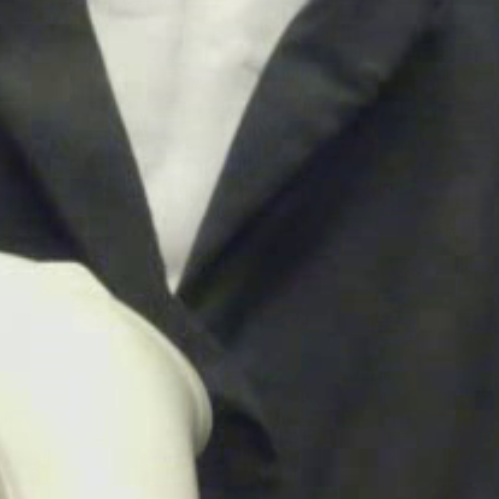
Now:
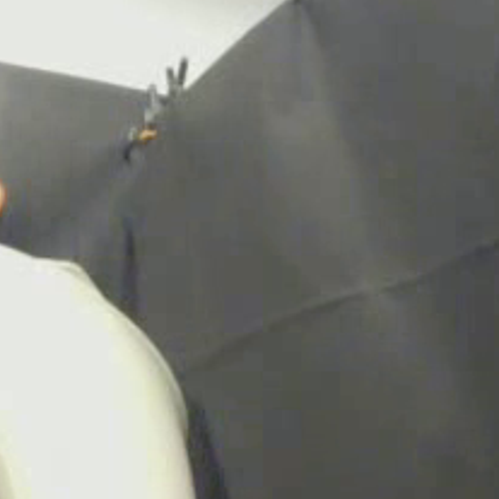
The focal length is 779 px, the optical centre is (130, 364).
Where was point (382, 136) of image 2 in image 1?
out of view
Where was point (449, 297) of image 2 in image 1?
out of view
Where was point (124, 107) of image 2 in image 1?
out of view
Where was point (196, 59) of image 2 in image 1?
out of view
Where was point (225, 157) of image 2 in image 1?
out of view
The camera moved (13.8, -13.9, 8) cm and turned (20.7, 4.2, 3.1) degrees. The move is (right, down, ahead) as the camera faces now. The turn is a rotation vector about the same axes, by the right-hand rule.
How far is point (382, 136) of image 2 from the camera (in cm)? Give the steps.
Same point in image 1: out of view, so can't triangulate
Estimated depth ≈ 53.7 cm
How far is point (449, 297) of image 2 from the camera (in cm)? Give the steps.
Same point in image 1: out of view, so can't triangulate
Estimated depth ≈ 47.0 cm
